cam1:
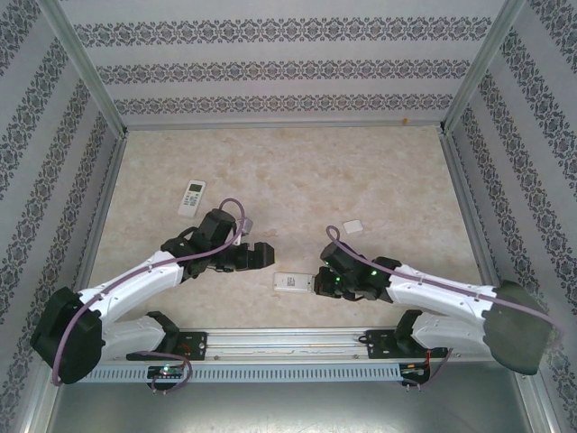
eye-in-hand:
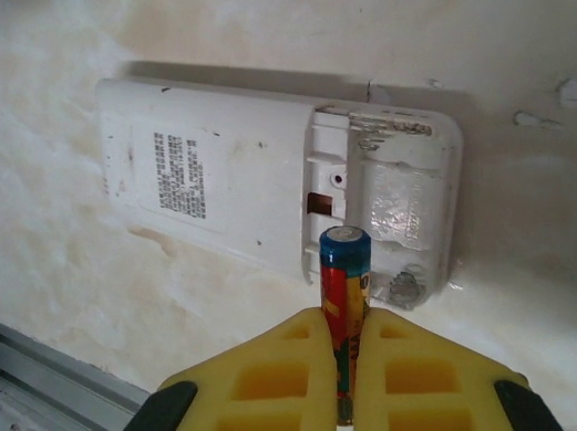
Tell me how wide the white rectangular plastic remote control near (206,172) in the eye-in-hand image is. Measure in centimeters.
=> I'd put it at 5.0cm.
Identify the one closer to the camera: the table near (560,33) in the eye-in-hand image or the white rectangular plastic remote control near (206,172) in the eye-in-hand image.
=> The table is the nearer one.
